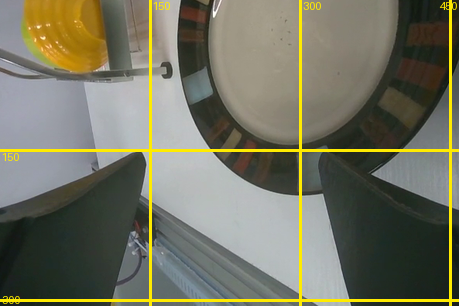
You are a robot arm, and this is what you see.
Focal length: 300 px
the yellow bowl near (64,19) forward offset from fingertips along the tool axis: 23.4 cm
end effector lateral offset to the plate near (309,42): right 5.3 cm
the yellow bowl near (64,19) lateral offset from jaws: left 19.5 cm
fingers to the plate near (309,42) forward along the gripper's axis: 8.9 cm
